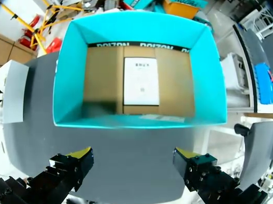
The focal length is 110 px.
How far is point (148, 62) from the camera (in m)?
0.344
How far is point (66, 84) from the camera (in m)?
0.236
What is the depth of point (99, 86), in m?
0.343
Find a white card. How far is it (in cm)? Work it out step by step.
Location: (140, 82)
Edge pixels: (123, 81), (158, 81)
Size in the image = 158 - 123 = 35 px
Real size: about 11.1 cm
Depth = focal length * real size / size in the image = 110 * 11.1 / 35 = 34.9 cm
